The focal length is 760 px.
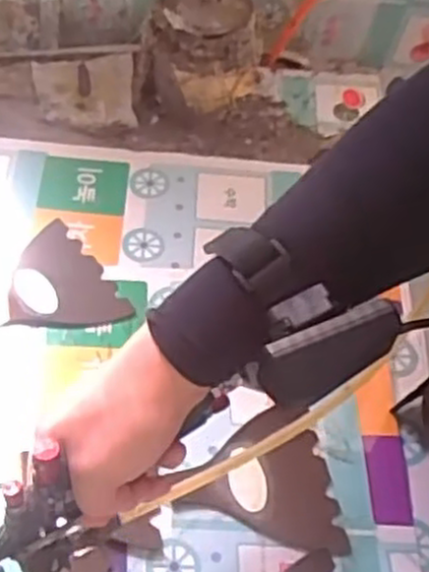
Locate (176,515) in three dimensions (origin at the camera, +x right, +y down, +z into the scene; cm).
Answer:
(-2.9, 17.0, 55.5)

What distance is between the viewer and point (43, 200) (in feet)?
2.35

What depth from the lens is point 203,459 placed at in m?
0.59

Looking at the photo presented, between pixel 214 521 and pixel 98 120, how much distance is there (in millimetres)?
422

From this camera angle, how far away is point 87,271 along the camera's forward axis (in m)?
0.67

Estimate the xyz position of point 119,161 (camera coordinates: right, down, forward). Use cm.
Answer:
(-9.7, -12.4, 76.2)

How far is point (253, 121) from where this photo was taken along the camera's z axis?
804mm

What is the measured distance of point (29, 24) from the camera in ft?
2.62

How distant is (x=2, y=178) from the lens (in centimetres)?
72.5

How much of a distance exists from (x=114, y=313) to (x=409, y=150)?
1.055 ft

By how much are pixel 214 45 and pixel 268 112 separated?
126 millimetres

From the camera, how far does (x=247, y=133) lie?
794 mm

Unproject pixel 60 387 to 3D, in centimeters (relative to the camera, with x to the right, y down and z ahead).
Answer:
(-12.6, 8.3, 60.3)

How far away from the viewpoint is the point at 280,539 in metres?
0.56

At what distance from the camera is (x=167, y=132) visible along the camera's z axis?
2.562ft
